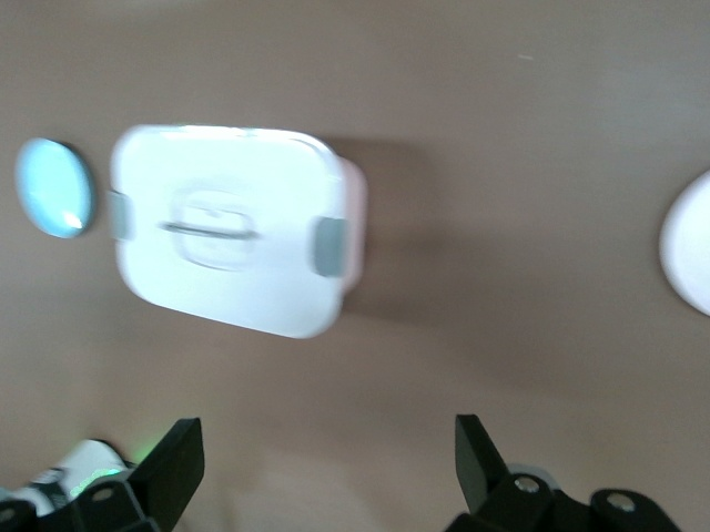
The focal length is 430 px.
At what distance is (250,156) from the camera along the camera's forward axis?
1.582 feet

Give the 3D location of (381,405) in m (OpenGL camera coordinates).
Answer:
(0.036, -0.212, -0.662)

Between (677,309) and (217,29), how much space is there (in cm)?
71.7

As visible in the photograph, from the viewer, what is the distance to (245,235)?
507 mm

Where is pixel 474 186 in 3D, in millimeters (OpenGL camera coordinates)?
(148, 103, -545)

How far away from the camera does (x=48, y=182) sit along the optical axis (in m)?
0.83

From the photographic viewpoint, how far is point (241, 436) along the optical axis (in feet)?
2.59

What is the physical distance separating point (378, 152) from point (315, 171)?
6.23 inches

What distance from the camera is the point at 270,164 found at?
1.554 ft

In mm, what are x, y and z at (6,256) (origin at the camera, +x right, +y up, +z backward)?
(-792, 25, -958)

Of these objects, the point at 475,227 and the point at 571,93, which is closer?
the point at 571,93

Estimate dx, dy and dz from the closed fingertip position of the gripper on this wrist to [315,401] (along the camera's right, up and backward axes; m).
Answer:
(-0.059, -0.162, -0.545)

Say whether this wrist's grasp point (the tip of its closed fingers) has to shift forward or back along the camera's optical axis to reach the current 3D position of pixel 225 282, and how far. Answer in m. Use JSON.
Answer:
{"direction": "forward", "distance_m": 0.371}

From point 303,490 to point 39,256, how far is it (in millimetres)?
738

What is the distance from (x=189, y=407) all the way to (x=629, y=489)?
73.3 centimetres

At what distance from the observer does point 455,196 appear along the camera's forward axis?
21.92 inches

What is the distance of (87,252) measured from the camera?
85.0cm

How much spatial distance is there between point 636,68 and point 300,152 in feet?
1.22

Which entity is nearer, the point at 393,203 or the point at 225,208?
the point at 225,208

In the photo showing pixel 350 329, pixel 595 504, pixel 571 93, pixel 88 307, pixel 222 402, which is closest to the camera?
pixel 595 504

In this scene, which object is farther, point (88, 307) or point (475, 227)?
point (88, 307)

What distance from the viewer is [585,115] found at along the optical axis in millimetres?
483

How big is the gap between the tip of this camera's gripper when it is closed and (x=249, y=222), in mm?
375

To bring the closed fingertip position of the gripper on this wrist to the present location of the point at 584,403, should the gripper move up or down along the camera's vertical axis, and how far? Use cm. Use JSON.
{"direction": "down", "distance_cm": 11.6}

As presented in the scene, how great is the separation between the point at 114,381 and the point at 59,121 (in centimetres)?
52.8

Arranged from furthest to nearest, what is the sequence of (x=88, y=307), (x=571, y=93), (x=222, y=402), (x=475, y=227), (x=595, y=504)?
(x=88, y=307) > (x=222, y=402) > (x=475, y=227) > (x=571, y=93) > (x=595, y=504)

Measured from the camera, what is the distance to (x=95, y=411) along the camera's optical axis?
0.95 meters
